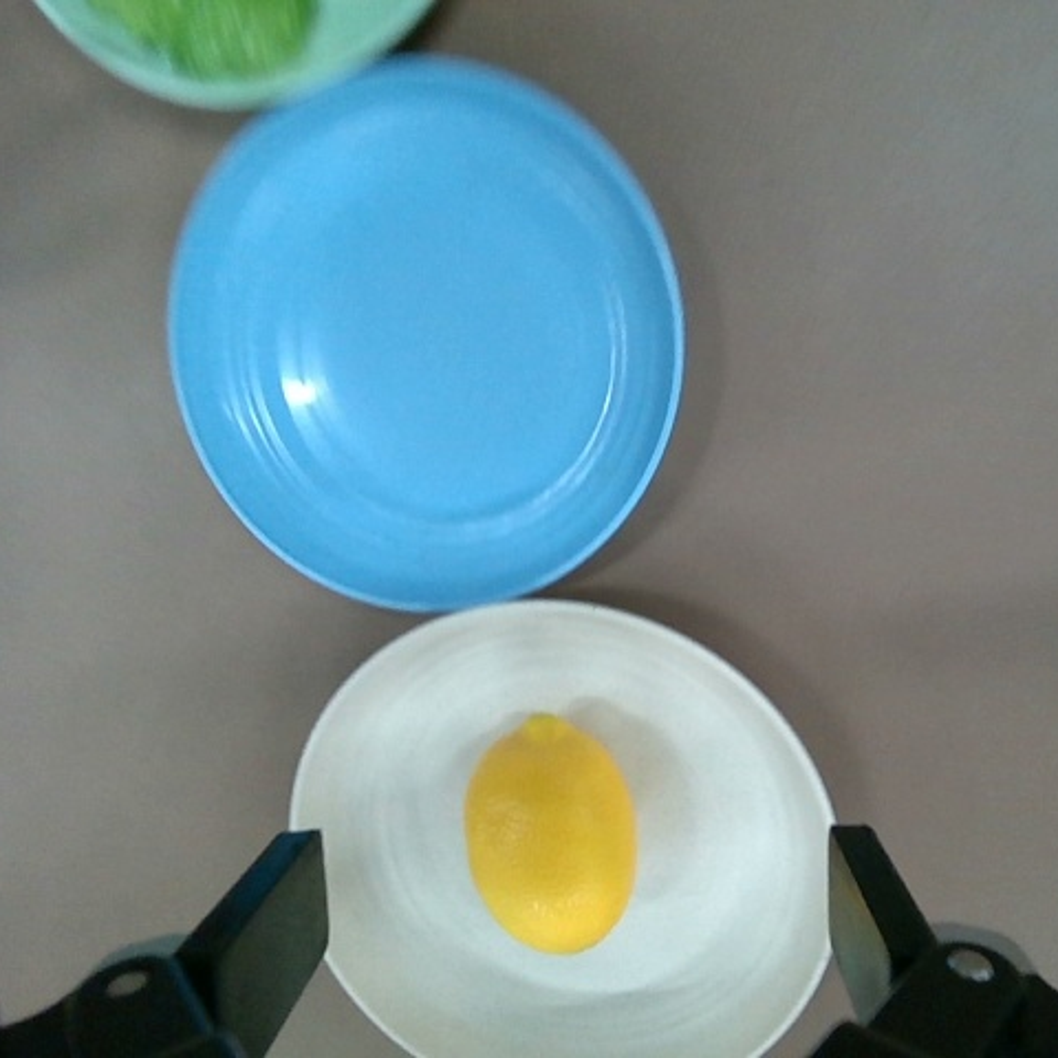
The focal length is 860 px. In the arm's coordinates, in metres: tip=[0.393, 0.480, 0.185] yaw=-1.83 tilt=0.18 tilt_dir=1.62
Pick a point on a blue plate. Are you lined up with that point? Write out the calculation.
Blue plate: at (424, 314)
Spot straight below the gripper: (668, 629)
Gap right in the picture ≈ -0.098 m
Gap up in the picture ≈ 0.116 m
Picture right, in the arm's axes = (cos(yaw), sin(yaw)) = (cos(-1.83), sin(-1.83)) = (-0.256, -0.967)
Picture up, in the arm's axes = (-sin(yaw), cos(yaw)) = (0.967, -0.256)
Move = gap right × picture right + gap up × picture up = -0.098 × (-0.256, -0.967) + 0.116 × (0.967, -0.256) = (0.137, 0.065) m
Target = tip + move = (0.393, 0.480) + (0.137, 0.065) = (0.530, 0.545) m
Distance to move = √(0.137² + 0.065²) = 0.152 m
Lined up (within 0.02 m)? 0.152 ≥ 0.02, so no
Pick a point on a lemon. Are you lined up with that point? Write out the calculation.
Lemon: at (552, 836)
Spot straight below the gripper: (668, 629)
Gap right in the picture ≈ -0.038 m
Gap up in the picture ≈ -0.067 m
Picture right, in the arm's axes = (cos(yaw), sin(yaw)) = (cos(-1.83), sin(-1.83)) = (-0.256, -0.967)
Picture up, in the arm's axes = (-sin(yaw), cos(yaw)) = (0.967, -0.256)
Move = gap right × picture right + gap up × picture up = -0.038 × (-0.256, -0.967) + (-0.067) × (0.967, -0.256) = (-0.055, 0.054) m
Target = tip + move = (0.393, 0.480) + (-0.055, 0.054) = (0.338, 0.534) m
Distance to move = √((-0.055)² + 0.054²) = 0.077 m
Lined up (within 0.02 m)? 0.077 ≥ 0.02, so no
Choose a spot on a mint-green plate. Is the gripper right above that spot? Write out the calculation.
Mint-green plate: at (355, 34)
Spot straight below the gripper: (668, 629)
Gap right in the picture ≈ -0.113 m
Gap up in the picture ≈ 0.213 m
Picture right, in the arm's axes = (cos(yaw), sin(yaw)) = (cos(-1.83), sin(-1.83)) = (-0.256, -0.967)
Picture up, in the arm's axes = (-sin(yaw), cos(yaw)) = (0.967, -0.256)
Move = gap right × picture right + gap up × picture up = -0.113 × (-0.256, -0.967) + 0.213 × (0.967, -0.256) = (0.235, 0.055) m
Target = tip + move = (0.393, 0.480) + (0.235, 0.055) = (0.628, 0.535) m
Distance to move = √(0.235² + 0.055²) = 0.241 m
Lined up (within 0.02 m)? 0.241 ≥ 0.02, so no
